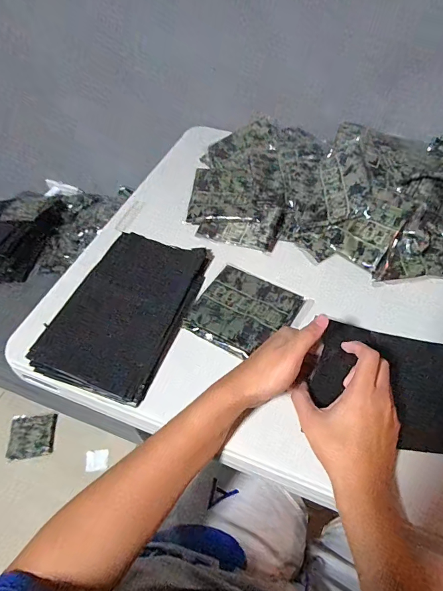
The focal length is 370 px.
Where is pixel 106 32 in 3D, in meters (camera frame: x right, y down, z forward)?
(-0.244, -0.563, 0.854)

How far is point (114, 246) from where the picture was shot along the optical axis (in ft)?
1.955

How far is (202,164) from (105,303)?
34.6cm

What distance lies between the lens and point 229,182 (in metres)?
0.645

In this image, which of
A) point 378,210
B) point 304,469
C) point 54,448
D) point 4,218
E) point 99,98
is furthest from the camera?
point 54,448

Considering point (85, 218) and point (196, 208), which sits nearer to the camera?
point (196, 208)

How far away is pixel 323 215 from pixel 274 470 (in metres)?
0.370

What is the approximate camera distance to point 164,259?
57.9 cm

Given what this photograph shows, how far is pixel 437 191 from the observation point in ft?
1.852

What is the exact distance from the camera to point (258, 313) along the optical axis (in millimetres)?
514

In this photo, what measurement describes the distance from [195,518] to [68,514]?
0.714 feet

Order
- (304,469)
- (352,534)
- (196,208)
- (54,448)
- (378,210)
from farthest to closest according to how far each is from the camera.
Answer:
(54,448) → (196,208) → (378,210) → (304,469) → (352,534)

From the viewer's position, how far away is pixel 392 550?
1.085 ft

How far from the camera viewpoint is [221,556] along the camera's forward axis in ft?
1.543

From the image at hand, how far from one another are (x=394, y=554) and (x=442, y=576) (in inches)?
10.32

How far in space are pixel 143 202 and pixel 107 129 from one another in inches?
17.37

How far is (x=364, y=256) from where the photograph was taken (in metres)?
0.545

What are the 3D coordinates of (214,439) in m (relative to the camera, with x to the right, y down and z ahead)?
(-0.007, 0.149, 0.382)

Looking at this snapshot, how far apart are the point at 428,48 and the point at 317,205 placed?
11.96 inches

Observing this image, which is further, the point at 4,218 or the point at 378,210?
the point at 4,218

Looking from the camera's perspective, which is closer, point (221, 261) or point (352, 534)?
point (352, 534)

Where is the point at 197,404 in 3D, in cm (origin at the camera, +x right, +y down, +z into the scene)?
(-2.4, 11.5, 39.1)

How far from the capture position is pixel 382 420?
0.363m
